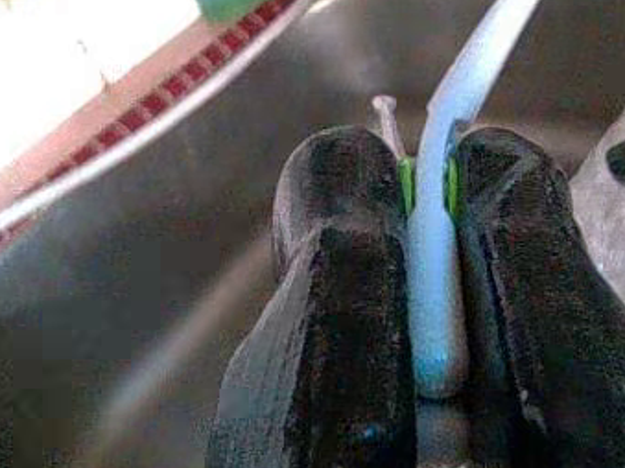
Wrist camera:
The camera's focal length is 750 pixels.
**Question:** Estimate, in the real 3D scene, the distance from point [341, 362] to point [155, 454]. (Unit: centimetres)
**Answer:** roughly 44.4 centimetres

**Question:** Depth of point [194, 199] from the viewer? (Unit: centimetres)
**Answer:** roughly 51.8 centimetres

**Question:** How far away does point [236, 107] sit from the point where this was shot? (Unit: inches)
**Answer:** roughly 20.7 inches

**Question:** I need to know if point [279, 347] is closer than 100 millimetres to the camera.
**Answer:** yes

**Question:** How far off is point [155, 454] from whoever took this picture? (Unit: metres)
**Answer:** roughly 0.478 metres

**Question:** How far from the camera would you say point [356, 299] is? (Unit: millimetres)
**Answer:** roughly 67 millimetres

